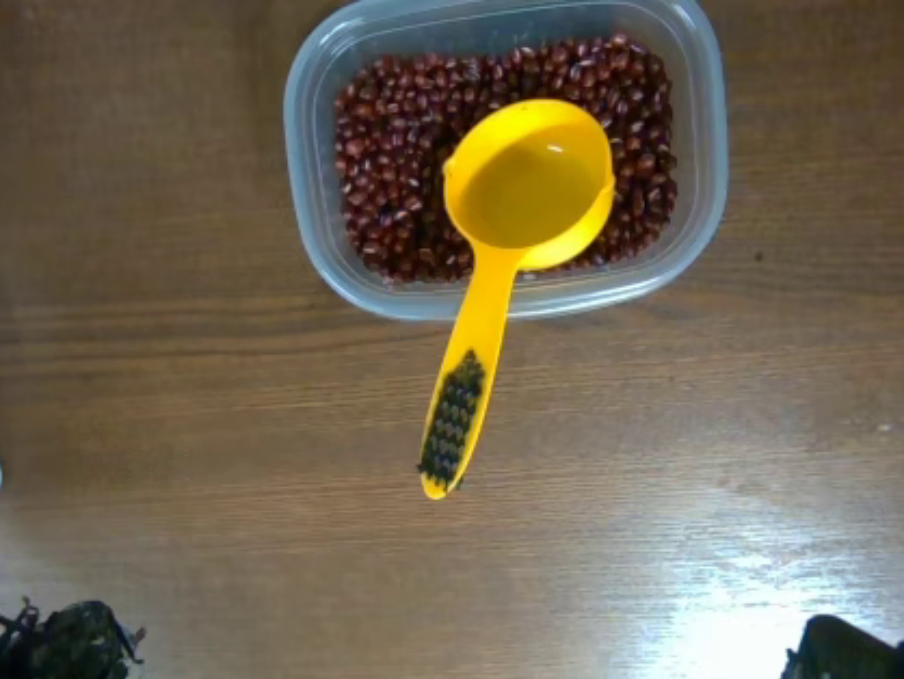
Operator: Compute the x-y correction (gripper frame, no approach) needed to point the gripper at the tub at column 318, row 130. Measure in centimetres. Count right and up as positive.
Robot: (-5.7, 4.9)
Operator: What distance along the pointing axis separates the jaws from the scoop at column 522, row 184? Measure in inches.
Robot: 8.3
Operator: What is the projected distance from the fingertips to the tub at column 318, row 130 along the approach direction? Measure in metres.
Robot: 0.212
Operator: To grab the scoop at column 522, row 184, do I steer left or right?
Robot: right
